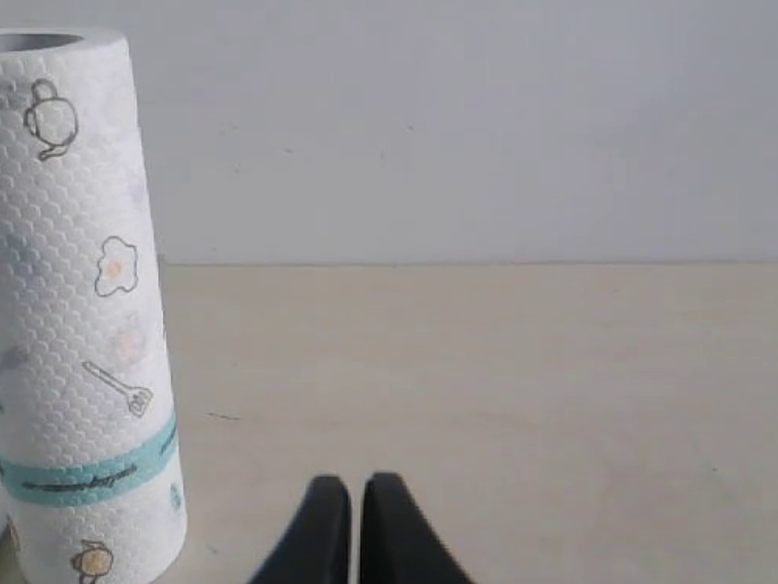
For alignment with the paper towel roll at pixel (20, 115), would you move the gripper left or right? left
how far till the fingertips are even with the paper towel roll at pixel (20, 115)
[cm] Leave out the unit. 17.2
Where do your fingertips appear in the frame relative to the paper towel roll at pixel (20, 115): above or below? below
